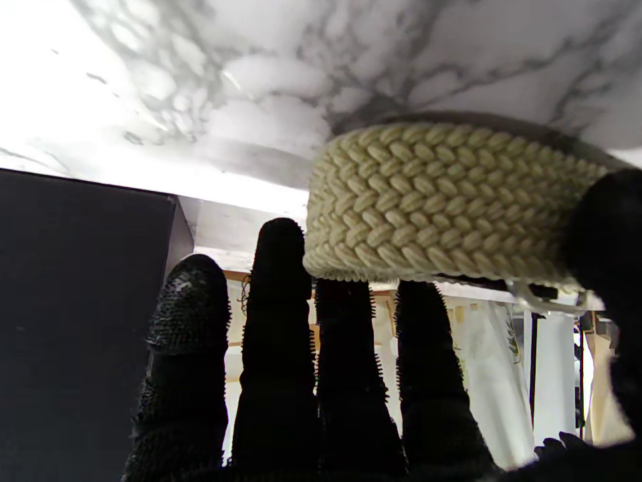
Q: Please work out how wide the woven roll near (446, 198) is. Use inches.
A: My estimate is 1.3in.
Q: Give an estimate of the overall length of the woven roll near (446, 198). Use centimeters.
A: close to 5.9cm
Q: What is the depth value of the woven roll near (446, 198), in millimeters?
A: The depth is 76mm.
